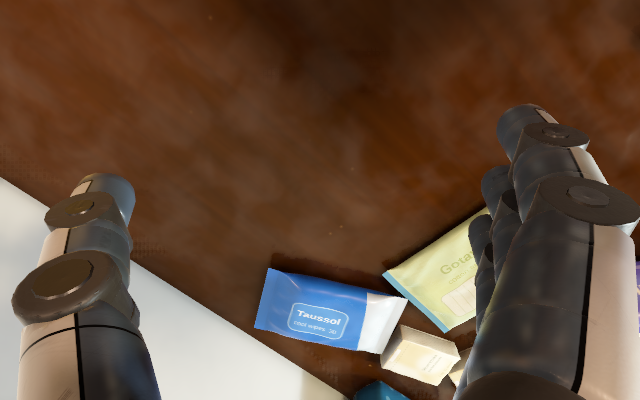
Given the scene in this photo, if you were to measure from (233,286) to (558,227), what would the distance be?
36.5cm

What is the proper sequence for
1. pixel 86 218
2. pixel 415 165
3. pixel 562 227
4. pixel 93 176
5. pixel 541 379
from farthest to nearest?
pixel 415 165
pixel 93 176
pixel 86 218
pixel 562 227
pixel 541 379

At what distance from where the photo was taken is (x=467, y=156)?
0.315 metres

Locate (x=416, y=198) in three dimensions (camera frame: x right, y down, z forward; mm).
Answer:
(91, -1, 335)

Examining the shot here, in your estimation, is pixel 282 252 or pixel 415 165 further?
pixel 282 252

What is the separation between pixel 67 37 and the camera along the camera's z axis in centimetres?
27.9

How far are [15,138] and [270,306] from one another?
286 millimetres

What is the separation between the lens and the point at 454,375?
0.412 metres

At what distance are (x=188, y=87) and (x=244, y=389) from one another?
0.997ft

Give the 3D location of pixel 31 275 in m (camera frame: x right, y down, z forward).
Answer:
(-0.070, 0.018, 0.085)

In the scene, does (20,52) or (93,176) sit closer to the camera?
(93,176)

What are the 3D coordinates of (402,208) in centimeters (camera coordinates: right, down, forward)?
(7.9, 0.8, 34.0)

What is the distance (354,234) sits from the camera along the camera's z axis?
1.164 ft

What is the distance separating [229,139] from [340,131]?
9.9 cm

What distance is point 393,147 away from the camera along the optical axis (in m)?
0.313

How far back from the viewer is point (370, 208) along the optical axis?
0.341 metres

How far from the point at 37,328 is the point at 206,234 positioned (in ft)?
0.955

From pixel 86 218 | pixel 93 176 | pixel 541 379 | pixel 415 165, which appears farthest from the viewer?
pixel 415 165

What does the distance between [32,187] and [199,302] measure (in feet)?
0.656

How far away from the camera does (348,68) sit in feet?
0.932

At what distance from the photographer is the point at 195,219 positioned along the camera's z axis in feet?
1.155

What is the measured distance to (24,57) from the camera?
0.287 metres

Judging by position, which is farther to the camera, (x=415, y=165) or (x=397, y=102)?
(x=415, y=165)
